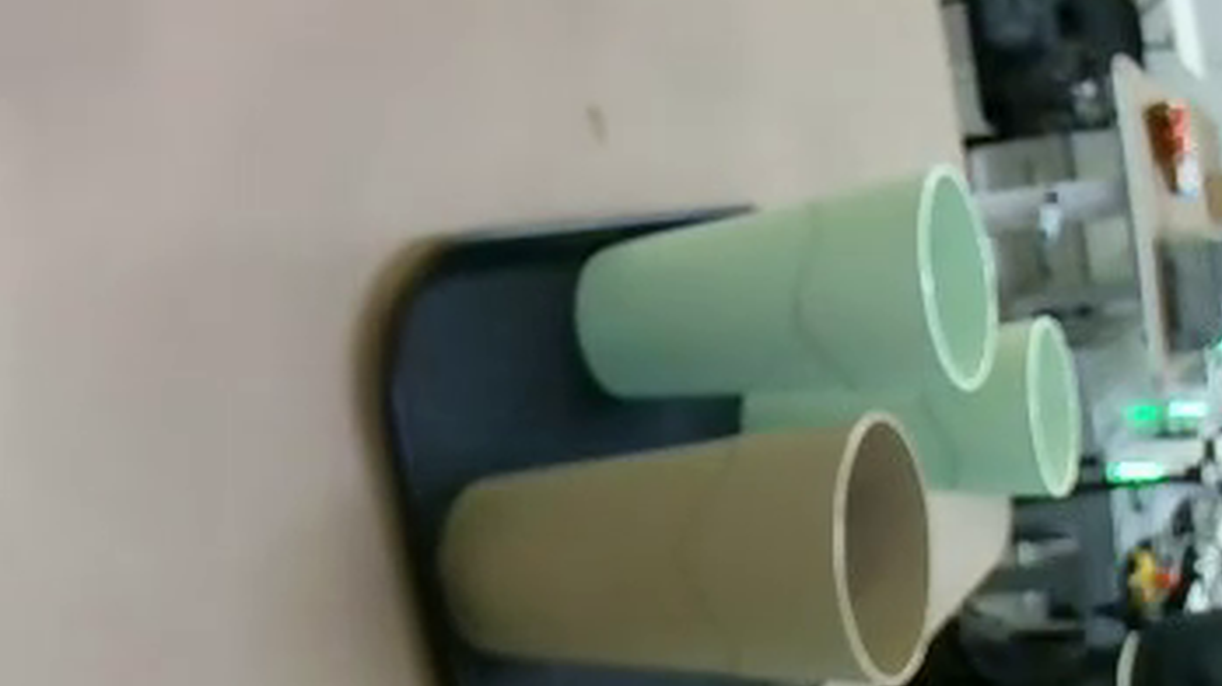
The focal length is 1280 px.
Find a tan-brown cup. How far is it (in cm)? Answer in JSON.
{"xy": [758, 554], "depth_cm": 37.7}
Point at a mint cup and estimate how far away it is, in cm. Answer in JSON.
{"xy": [859, 292], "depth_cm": 46.4}
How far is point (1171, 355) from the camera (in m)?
2.217
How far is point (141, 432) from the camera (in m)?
0.332
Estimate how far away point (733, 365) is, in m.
0.506
